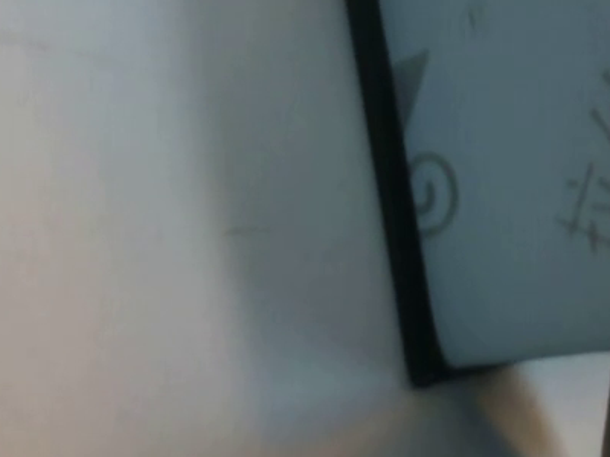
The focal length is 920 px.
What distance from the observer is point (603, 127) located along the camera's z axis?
0.091m

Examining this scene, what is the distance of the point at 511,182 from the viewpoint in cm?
10.1

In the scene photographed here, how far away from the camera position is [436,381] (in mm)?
115

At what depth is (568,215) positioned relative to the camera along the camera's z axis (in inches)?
3.76

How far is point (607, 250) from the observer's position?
0.092m

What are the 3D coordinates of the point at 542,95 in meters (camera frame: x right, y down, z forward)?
(0.025, -0.014, 0.096)

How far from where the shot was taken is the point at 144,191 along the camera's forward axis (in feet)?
0.312

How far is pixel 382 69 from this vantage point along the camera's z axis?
0.116m

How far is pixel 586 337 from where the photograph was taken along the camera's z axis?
95 millimetres

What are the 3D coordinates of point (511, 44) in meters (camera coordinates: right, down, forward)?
(0.022, -0.020, 0.099)

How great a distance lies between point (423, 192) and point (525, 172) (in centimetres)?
1.7

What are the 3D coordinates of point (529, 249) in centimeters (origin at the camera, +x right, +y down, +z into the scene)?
(2.5, 0.2, 10.0)

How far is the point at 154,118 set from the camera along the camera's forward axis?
98mm
